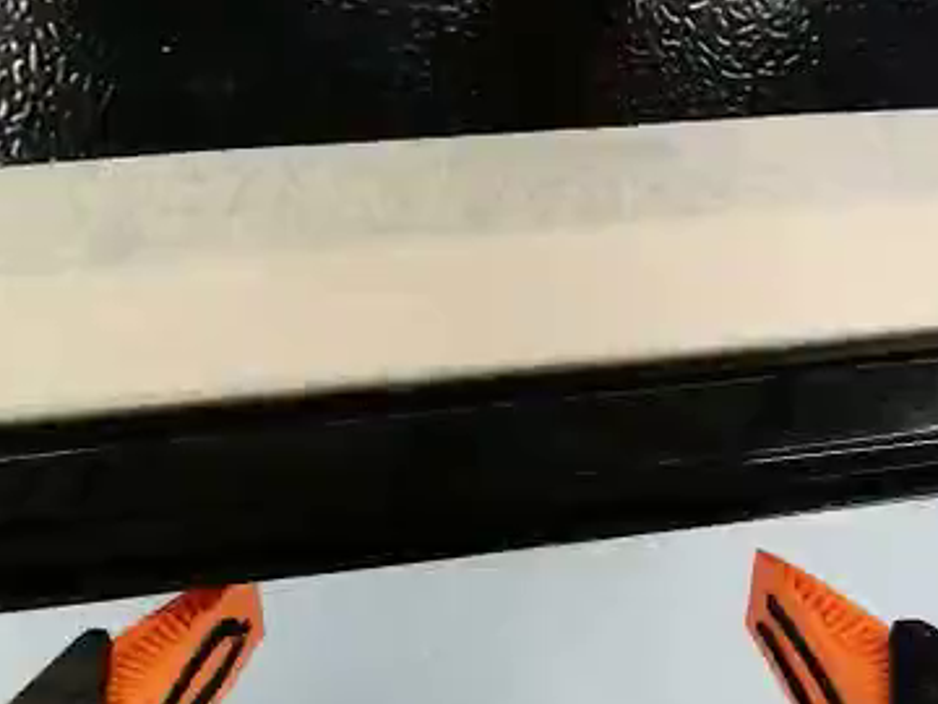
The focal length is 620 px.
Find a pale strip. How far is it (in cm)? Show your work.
Location: (45, 290)
Opposite edges: (473, 139), (495, 370)
Span in the image = √((495 - 473)² + (370 - 139)²) = 232 px
True span ≈ 4.9 cm
Distance = focal length · true span / span in the image = 620 · 4.9 / 232 = 13.1 cm
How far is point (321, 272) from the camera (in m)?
0.13
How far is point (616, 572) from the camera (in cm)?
94.3
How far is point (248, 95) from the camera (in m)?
0.13
